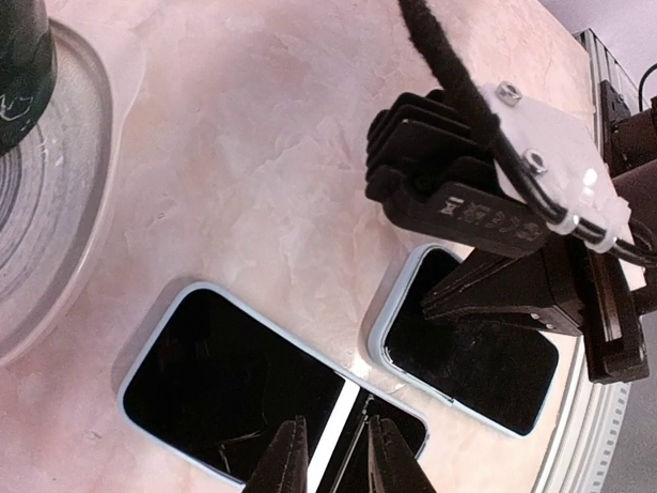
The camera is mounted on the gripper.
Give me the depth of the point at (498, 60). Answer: 11.0 in
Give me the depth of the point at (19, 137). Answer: 5.0 in
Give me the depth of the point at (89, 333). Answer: 5.7 in
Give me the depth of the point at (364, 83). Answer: 8.6 in
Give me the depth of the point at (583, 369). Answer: 10.4 in
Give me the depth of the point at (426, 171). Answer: 3.4 in
